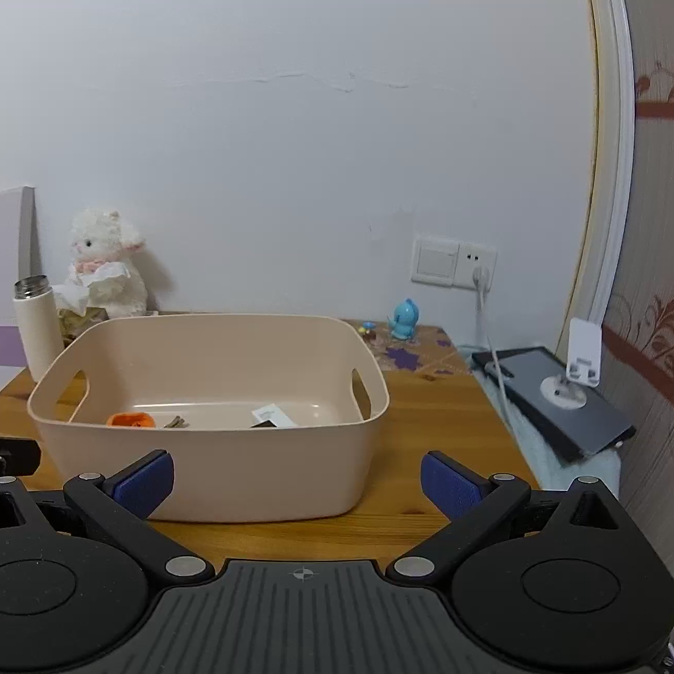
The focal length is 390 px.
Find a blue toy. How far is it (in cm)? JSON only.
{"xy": [404, 318], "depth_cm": 66.5}
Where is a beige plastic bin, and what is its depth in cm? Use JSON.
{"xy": [222, 466], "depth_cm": 26.9}
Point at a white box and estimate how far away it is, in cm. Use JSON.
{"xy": [274, 413], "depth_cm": 44.1}
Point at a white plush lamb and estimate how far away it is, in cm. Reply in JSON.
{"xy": [105, 264], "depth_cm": 59.6}
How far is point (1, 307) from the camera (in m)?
0.643
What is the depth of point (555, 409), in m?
0.564
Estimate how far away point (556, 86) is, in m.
0.496
